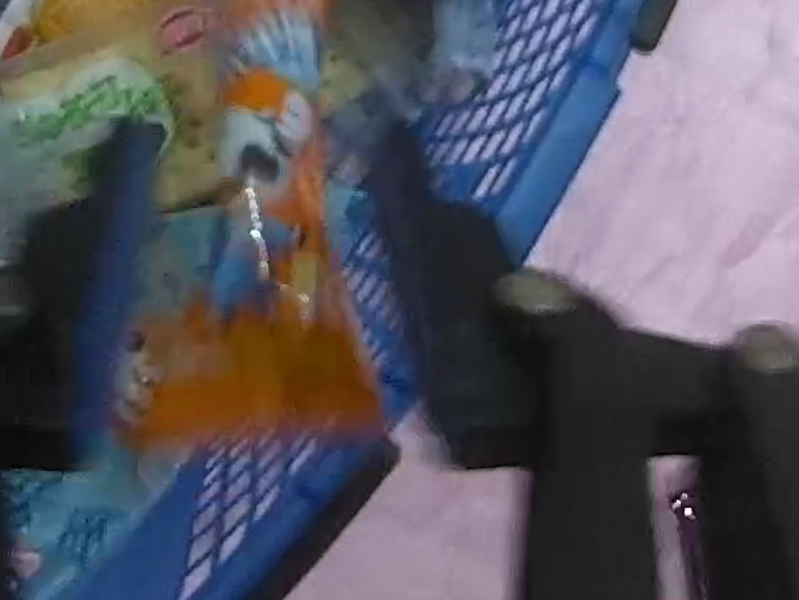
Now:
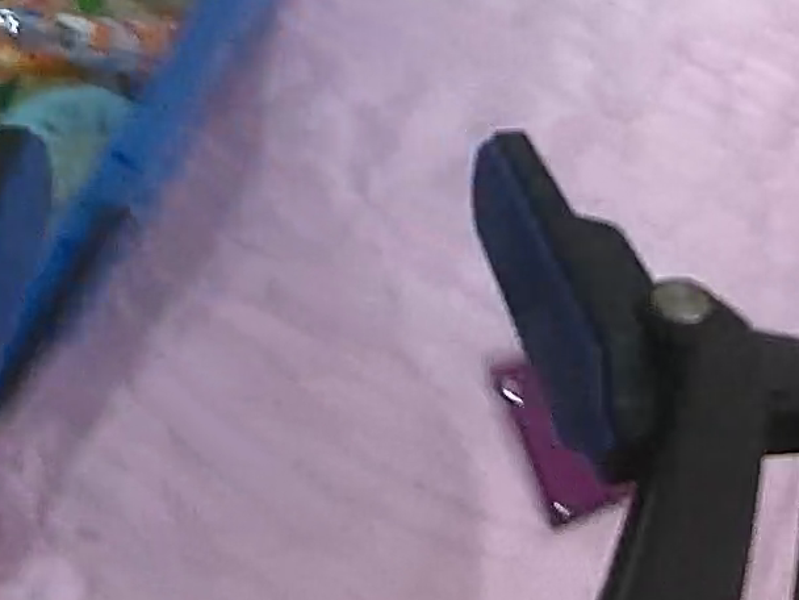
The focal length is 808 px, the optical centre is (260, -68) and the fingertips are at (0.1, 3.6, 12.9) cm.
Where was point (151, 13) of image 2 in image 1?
[338, 63]
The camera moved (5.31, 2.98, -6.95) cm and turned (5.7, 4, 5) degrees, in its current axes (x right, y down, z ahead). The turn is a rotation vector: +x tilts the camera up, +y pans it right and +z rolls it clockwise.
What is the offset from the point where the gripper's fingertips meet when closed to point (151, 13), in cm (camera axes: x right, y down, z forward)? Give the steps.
Match in image 1: (338, 63)
Lens distortion: small
Without the rotation = (338, 63) rotated by (-5.7, -4, -5) degrees = (297, 141)
Disparity in x = 297 - 151 = 146 px
Pixels from centre = 297 - 260 = 37 px
Depth = (focal length * move right - pixels from centre * move ahead) / disparity = (808 * 5.31 - 37 * (-6.95)) / 146 = (4290.48 - (-257.15)) / 146 = 4547.63 / 146 = 31.1 cm
Right of the camera = (x - centre x) * depth / focal length = (151 - 260) * 31.1 / 808 = -4.2 cm
Down from the camera = (y - centre y) * depth / focal length = (13 - (-68)) * 31.1 / 808 = 3.1 cm
From the fingertips = (right, down, depth) - fingertips = (-4.2, 3.1, 31.1) - (0.1, 3.6, 12.9) = (-4.3, -0.5, 18.2) cm
Between the fingers? no
